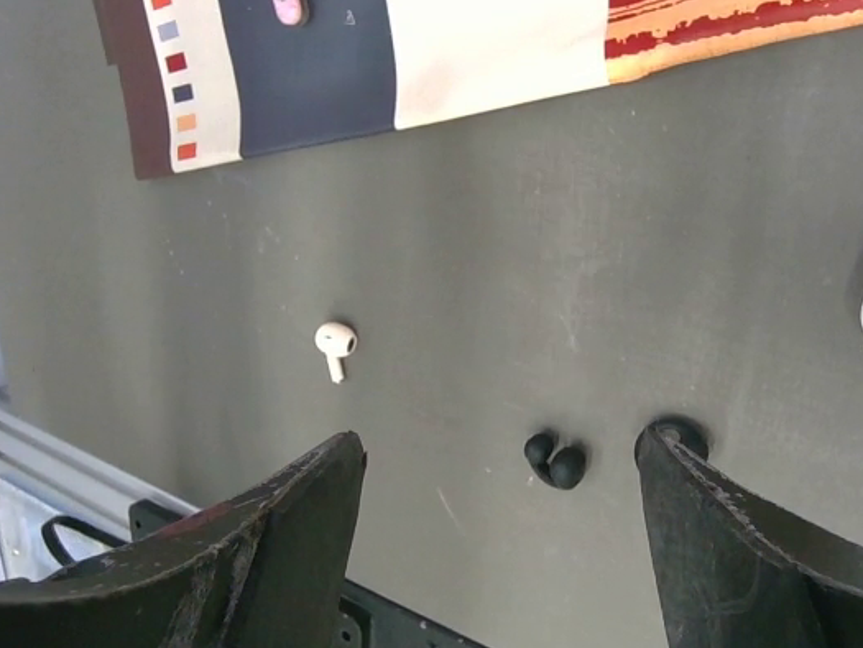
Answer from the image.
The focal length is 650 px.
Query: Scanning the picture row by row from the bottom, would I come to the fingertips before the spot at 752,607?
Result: no
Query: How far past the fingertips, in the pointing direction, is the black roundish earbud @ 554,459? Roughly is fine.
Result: roughly 2 inches
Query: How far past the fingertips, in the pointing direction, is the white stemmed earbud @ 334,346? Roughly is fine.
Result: roughly 5 inches
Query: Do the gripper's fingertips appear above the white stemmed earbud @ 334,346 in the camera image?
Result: no
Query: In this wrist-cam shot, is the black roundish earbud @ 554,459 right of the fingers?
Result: yes
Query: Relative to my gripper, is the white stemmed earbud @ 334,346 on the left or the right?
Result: left
